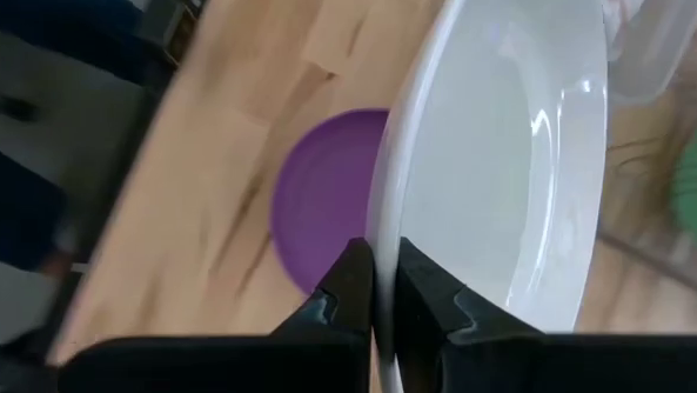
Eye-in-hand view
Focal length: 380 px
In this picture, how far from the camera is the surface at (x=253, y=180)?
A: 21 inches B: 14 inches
B: 14 inches
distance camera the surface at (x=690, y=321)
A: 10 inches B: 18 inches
B: 18 inches
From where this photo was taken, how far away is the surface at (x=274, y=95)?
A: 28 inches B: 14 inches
B: 14 inches
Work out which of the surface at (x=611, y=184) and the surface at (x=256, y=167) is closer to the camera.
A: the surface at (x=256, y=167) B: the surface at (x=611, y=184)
A: the surface at (x=256, y=167)
